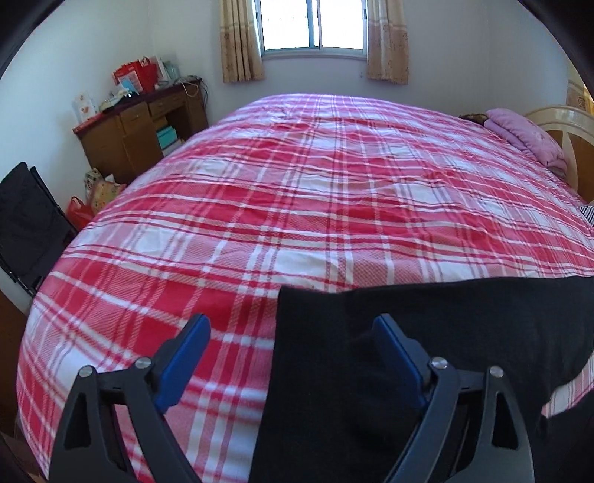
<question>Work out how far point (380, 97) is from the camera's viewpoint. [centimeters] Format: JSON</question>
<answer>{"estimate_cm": 158.5}</answer>
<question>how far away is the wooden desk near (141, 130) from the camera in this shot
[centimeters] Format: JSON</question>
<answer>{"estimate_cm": 115.7}</answer>
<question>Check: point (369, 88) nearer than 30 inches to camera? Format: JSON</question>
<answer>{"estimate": false}</answer>
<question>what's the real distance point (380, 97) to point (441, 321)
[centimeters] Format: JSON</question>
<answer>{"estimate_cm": 216.2}</answer>
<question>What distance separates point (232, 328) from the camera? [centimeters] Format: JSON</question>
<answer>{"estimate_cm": 15.8}</answer>
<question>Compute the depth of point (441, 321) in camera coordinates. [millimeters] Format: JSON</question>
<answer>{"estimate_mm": 152}</answer>
